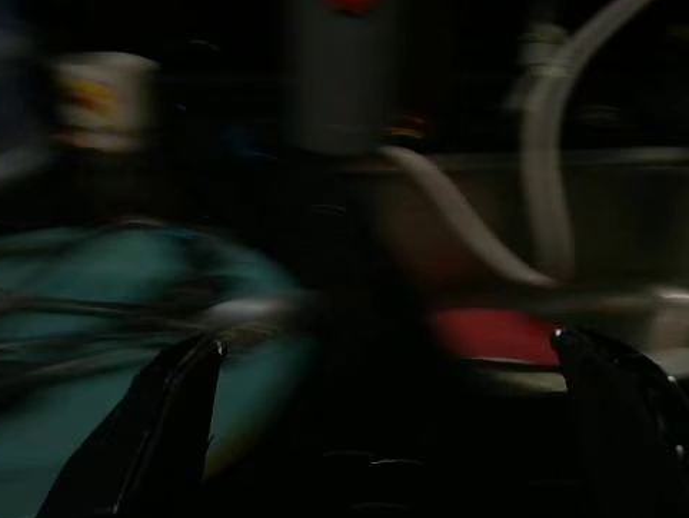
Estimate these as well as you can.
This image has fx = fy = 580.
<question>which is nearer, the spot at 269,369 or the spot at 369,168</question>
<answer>The spot at 269,369</answer>
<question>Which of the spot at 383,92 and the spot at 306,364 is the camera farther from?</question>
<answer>The spot at 383,92</answer>
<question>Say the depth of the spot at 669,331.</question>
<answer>72.8 centimeters</answer>
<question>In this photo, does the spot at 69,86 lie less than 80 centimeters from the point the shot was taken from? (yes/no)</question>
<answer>Yes</answer>
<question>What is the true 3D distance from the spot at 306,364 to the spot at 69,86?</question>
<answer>41.6 centimeters</answer>
